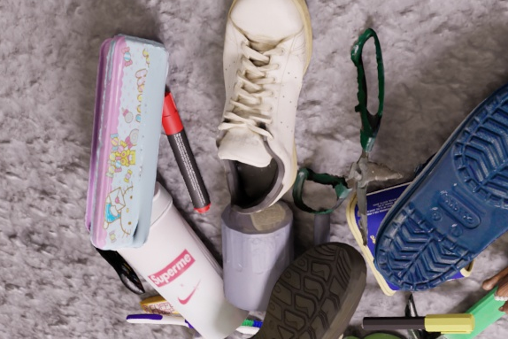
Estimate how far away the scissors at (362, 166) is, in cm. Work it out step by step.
Edges: (372, 29), (314, 244)
True size parallel to the image plane ≈ 21.9 cm
Apparent size = sqrt((372 - 314)^2 + (244 - 29)^2) = 223 px
Focal length ≈ 810 px
Depth = focal length * true size / apparent size = 810 * 21.9 / 223 = 79.5 cm
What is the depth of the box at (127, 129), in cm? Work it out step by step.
Edges: (137, 37), (114, 250)
True size parallel to the image plane ≈ 21.9 cm
Apparent size = sqrt((137 - 114)^2 + (250 - 37)^2) = 214 px
Depth = focal length * true size / apparent size = 810 * 21.9 / 214 = 82.9 cm
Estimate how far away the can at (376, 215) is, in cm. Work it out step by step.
Edges: (379, 189), (450, 280)
True size parallel to the image plane ≈ 11.9 cm
Apparent size = sqrt((450 - 379)^2 + (280 - 189)^2) = 115 px
Depth = focal length * true size / apparent size = 810 * 11.9 / 115 = 83.8 cm
